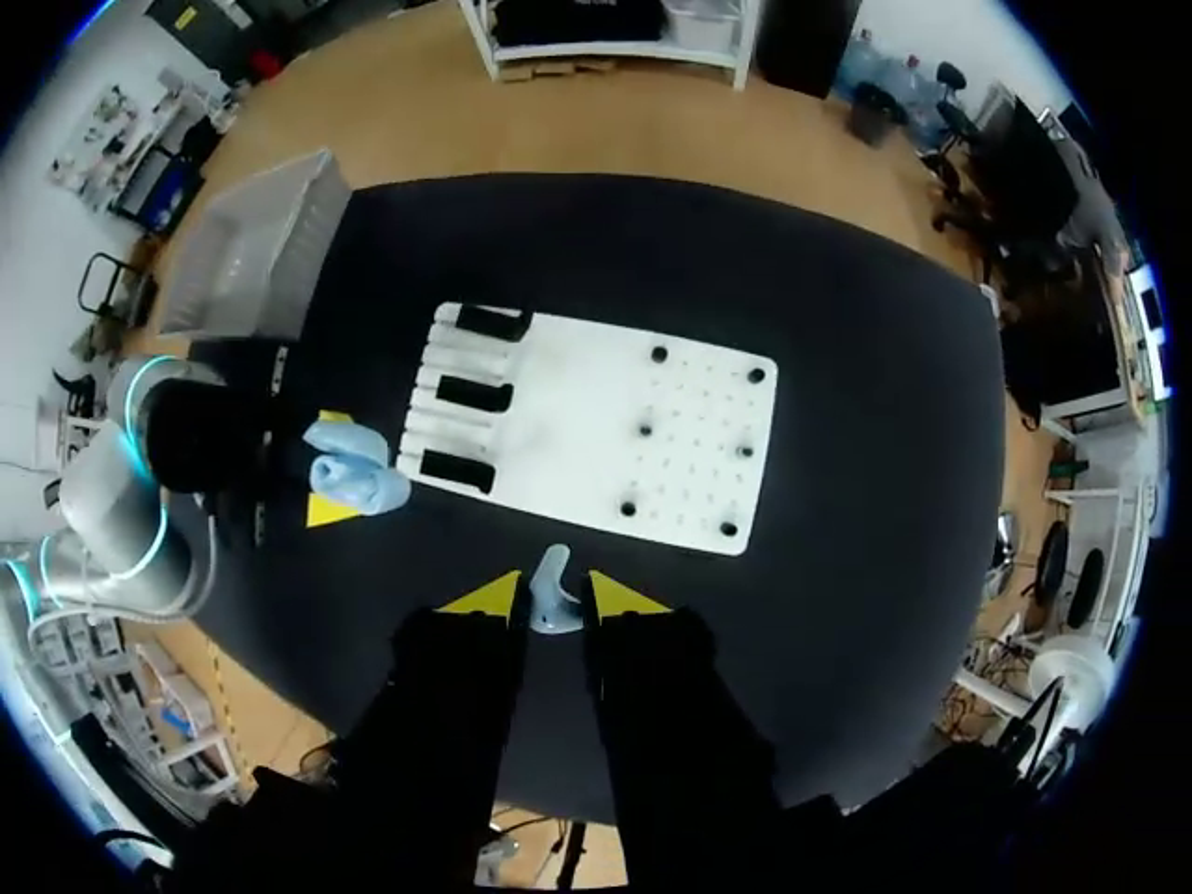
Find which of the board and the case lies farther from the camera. The board.
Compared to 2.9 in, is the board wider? Yes.
